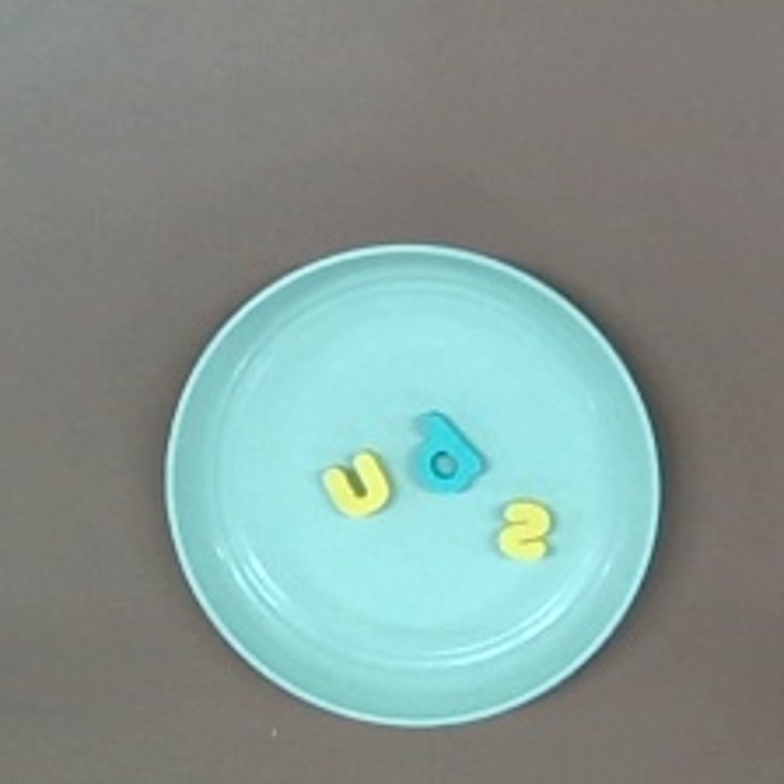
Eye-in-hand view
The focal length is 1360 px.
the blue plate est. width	8 inches
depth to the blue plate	23 inches
